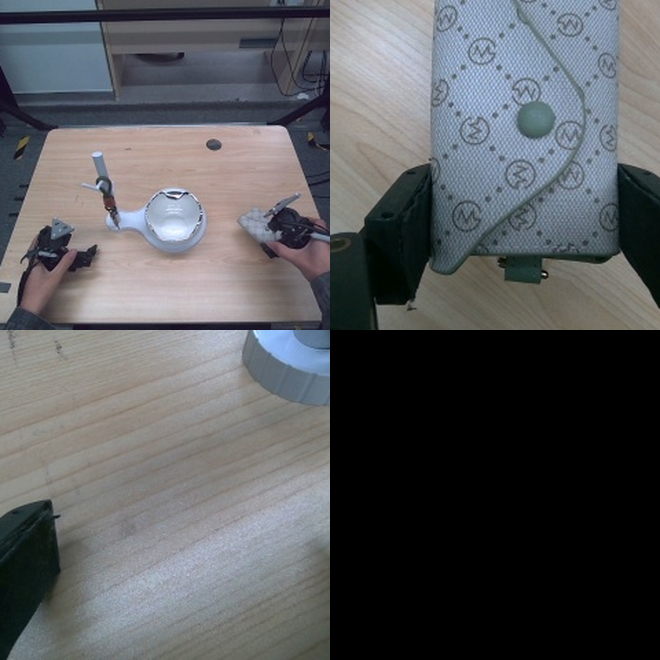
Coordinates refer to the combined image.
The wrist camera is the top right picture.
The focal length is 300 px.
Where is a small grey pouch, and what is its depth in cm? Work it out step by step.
Pixel: (524, 129)
Endpoints: (432, 136), (615, 136)
Size in pixels = 615 − 432 = 183 px
Real size ≈ 5.1 cm
Distance from the camera = focal length × real size ÷ size in pixels = 300 × 5.1 ÷ 183 = 8.4 cm
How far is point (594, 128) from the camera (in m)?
0.082
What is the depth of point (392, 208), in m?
0.069
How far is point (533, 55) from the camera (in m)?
0.079
